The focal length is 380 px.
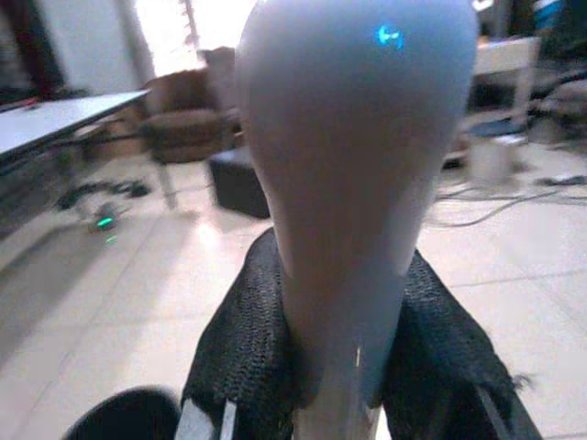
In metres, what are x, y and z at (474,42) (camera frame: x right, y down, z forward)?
(0.027, -0.027, 0.055)

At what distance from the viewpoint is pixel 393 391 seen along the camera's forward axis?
65mm

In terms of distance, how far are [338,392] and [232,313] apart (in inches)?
0.90

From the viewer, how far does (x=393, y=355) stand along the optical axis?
2.53 inches

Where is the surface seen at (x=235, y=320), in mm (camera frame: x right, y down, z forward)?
(-10, 16, 60)

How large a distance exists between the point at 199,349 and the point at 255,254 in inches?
0.78

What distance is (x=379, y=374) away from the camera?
65 millimetres

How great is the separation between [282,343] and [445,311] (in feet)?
0.089

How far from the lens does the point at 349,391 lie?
64 millimetres

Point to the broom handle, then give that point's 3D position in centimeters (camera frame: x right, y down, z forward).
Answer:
(353, 184), at (0.8, -0.5, 5.5)

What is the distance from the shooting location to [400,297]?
58 mm

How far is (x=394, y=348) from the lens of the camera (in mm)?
64

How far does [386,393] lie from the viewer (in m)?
0.068

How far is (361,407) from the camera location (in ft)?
0.223

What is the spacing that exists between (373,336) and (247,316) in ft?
0.066
